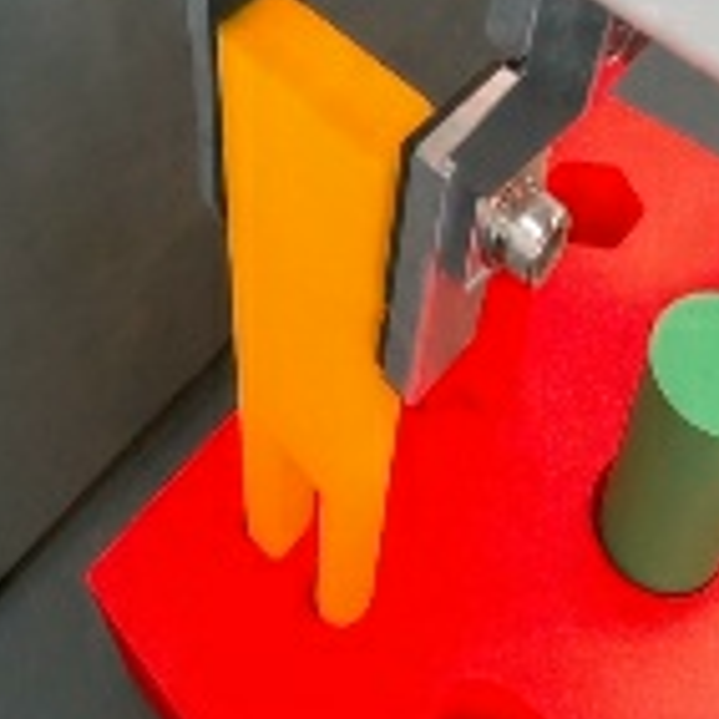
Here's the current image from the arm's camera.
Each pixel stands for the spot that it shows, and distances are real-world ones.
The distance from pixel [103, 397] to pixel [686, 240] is 8.2 inches.
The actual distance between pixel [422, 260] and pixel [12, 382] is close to 8.1 inches.
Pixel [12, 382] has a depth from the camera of 10.7 inches.
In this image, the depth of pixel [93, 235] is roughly 11.3 inches.
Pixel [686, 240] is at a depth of 10.9 inches.
